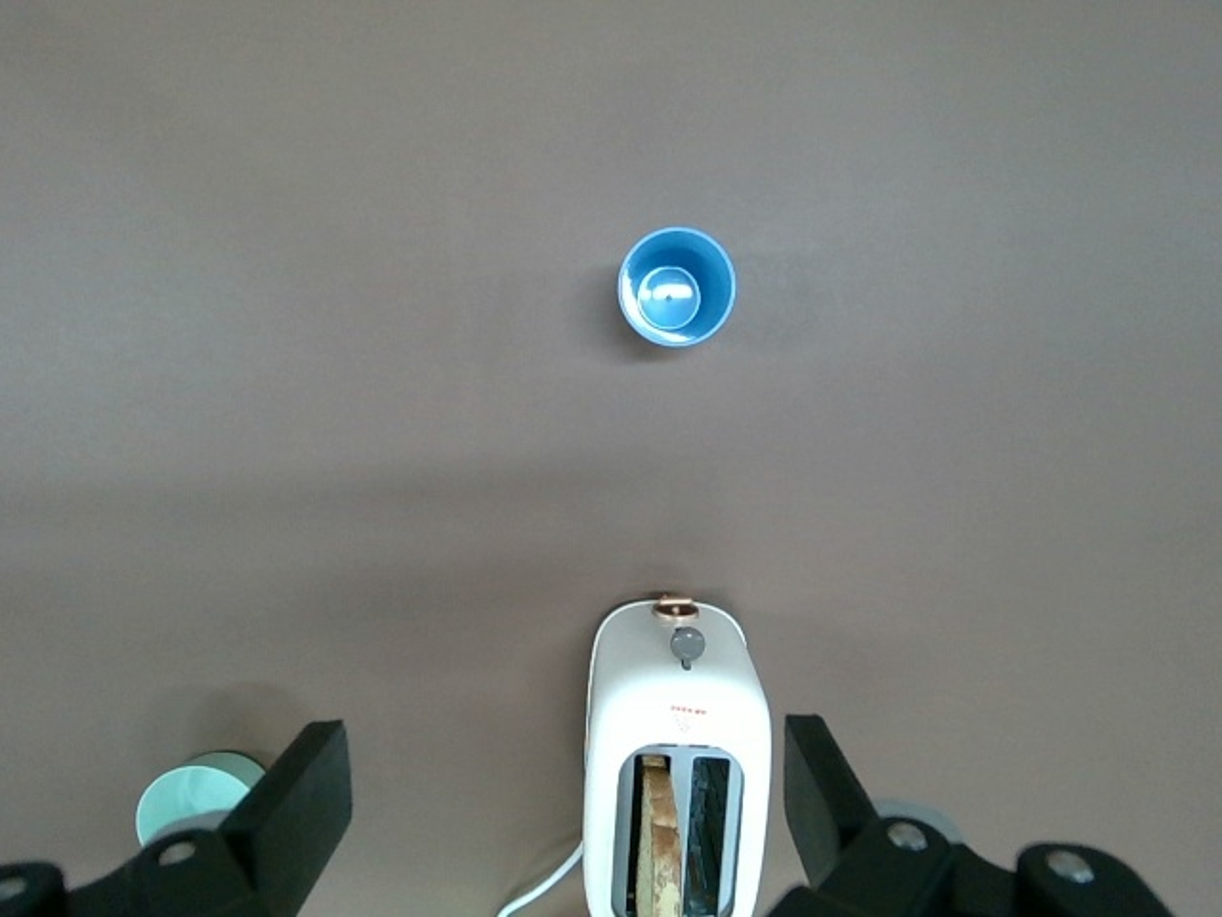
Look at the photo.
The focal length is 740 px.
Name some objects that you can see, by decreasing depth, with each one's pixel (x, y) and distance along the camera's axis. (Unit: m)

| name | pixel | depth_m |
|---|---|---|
| blue cup | [676, 285] | 0.607 |
| white toaster | [678, 736] | 0.500 |

